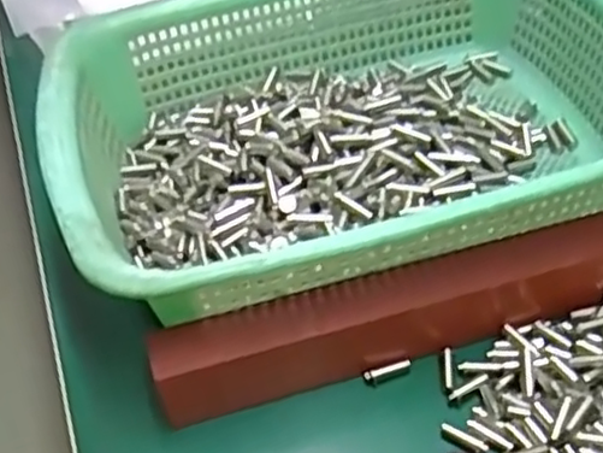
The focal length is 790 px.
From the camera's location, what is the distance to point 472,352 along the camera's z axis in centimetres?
35.3

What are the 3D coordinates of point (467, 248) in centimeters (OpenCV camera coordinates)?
(7.5, 1.0, 35.3)

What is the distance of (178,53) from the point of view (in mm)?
470

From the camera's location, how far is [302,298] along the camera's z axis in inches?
13.51

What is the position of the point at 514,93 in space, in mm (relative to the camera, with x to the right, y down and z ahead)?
(128, -79, 477)

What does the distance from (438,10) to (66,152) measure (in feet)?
0.810

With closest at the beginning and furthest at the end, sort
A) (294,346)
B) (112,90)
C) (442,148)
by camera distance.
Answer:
(294,346) → (442,148) → (112,90)

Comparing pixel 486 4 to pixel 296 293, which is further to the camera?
pixel 486 4

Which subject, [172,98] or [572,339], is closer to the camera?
[572,339]

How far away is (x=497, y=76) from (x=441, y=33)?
0.154 feet

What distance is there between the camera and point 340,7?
1.579ft

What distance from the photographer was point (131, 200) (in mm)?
408

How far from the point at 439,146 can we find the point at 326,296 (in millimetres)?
108

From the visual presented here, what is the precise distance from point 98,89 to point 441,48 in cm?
21.3

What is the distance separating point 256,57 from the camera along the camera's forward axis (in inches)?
19.11

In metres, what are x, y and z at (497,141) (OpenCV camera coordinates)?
(0.106, -0.045, 0.427)

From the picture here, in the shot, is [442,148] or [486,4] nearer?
[442,148]

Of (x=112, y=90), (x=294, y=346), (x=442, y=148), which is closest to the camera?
(x=294, y=346)

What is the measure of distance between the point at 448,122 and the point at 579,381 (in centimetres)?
16.2

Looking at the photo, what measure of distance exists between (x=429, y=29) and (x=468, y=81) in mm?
44

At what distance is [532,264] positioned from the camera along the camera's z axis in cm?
34.4

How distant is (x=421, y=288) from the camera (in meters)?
0.340

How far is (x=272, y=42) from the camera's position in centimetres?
48.2
